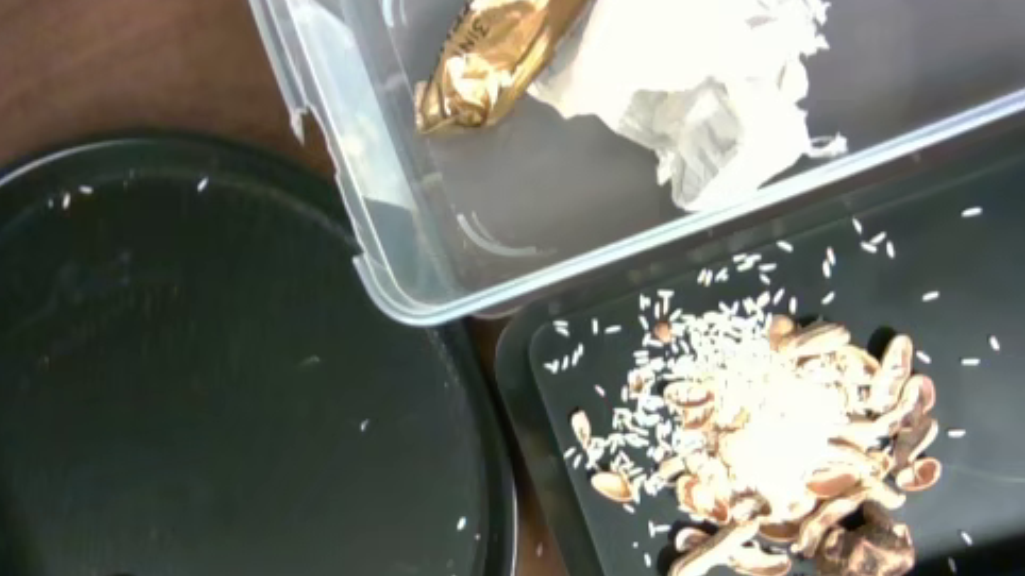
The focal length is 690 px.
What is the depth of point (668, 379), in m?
0.306
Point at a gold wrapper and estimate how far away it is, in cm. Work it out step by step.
Location: (519, 13)
Edges: (458, 22), (537, 75)
Size in the image = √((537 − 458)² + (75 − 22)²) = 95 px
Actual size ≈ 3.9 cm
Depth = focal length × actual size ÷ size in the image = 690 × 3.9 ÷ 95 = 28.3 cm
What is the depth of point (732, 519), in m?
0.302
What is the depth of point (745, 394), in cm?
29.7
